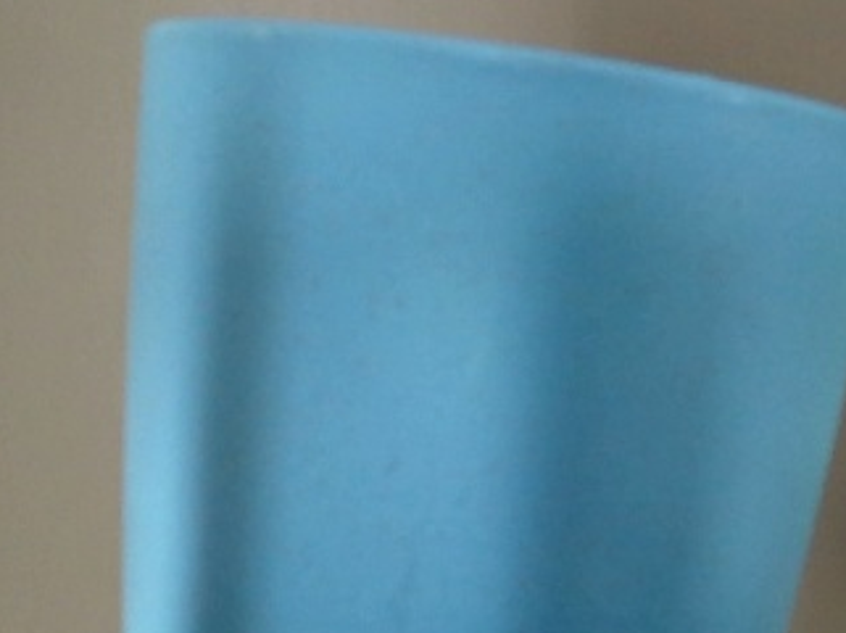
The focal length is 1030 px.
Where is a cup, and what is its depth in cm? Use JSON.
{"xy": [494, 331], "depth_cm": 10.2}
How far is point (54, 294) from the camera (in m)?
0.535
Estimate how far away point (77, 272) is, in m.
0.534
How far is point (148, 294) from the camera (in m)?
0.111
